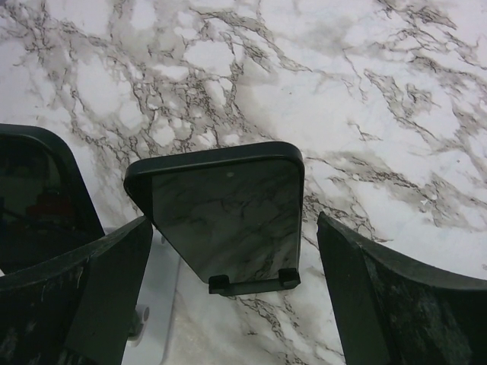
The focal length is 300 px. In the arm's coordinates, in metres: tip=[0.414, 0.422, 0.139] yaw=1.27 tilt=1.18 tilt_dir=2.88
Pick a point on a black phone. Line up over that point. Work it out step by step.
Black phone: at (225, 205)
Spot straight below the gripper: (233, 223)
Error right in the picture ≈ 0.000 m
Error up in the picture ≈ 0.004 m
Picture right, in the arm's axes = (cos(yaw), sin(yaw)) = (cos(1.27), sin(1.27)) = (0.296, 0.955)
Picture up, in the arm's axes = (-sin(yaw), cos(yaw)) = (-0.955, 0.296)
Move = error right * picture right + error up * picture up = 0.000 * (0.296, 0.955) + 0.004 * (-0.955, 0.296) = (-0.004, 0.001) m
Goal = tip + move = (0.414, 0.422) + (-0.004, 0.001) = (0.410, 0.423) m
Distance to move = sqrt((-0.004)^2 + 0.001^2) = 0.004 m
Lined up already (within 0.02 m)? 0.004 < 0.02, so yes
